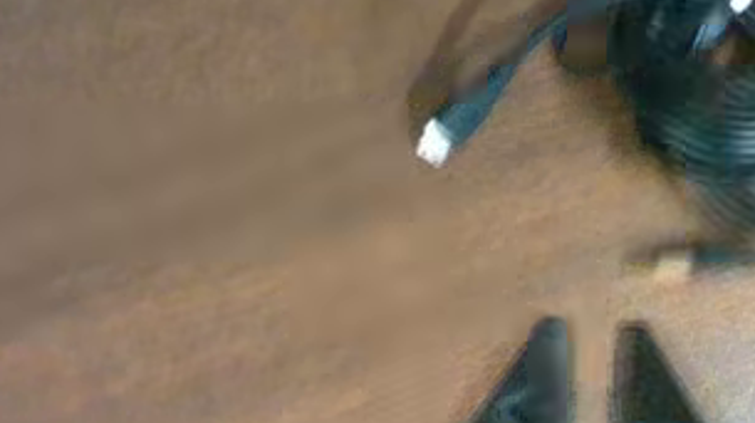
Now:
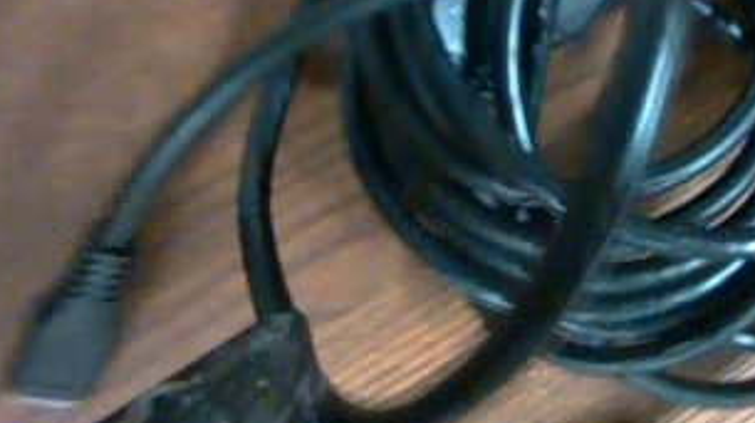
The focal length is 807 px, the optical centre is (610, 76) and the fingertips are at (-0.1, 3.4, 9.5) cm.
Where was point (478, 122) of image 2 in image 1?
[670, 44]
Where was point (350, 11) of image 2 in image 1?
out of view
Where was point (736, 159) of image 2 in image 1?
out of view
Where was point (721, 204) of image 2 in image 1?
out of view
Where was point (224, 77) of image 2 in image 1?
[557, 14]
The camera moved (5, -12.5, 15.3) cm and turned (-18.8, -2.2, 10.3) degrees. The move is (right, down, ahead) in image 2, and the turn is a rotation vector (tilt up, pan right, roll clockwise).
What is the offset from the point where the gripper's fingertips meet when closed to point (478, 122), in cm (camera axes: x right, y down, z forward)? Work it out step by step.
Match in image 1: (670, 44)
Lens distortion: small
Without the rotation = (670, 44) rotated by (18.8, 2.2, -10.3) degrees = (675, -248)
Disparity in y = -248 - 122 = -370 px
Pixels from centre = -248 - 76 = -324 px
Depth = (focal length · move down - pixels from centre · move ahead) / disparity = (807 · (-12.5) - (-324) · 15.3) / (-370) = (-10087.5 - (-4957.2)) / (-370) = -5130.3 / (-370) = 13.9 cm
Right of the camera = (x - centre x) · depth / focal length = (478 - 610) · 13.9 / 807 = -2.3 cm
Down from the camera = (y - centre y) · depth / focal length = (122 - 76) · 13.9 / 807 = 0.8 cm
From the fingertips = (right, down, depth) - fingertips = (-2.3, 0.8, 13.9) - (-0.1, 3.4, 9.5) = (-2.2, -2.6, 4.4) cm
If I closed now, would that point be between the fingertips? no
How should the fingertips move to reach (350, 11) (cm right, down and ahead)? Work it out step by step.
Match in image 1: out of view, so can't triangulate
Depth by eye ≈ 13.4 cm
Right of the camera = (x - centre x) · depth / focal length = (350 - 610) · 13.4 / 807 = -4.3 cm
Down from the camera = (y - centre y) · depth / focal length = (11 - 76) · 13.4 / 807 = -1.1 cm
From the fingertips = (right, down, depth) - fingertips = (-4.3, -1.1, 13.4) - (-0.1, 3.4, 9.5) = (-4.2, -4.5, 3.9) cm
If I closed now, would that point be between the fingertips? no
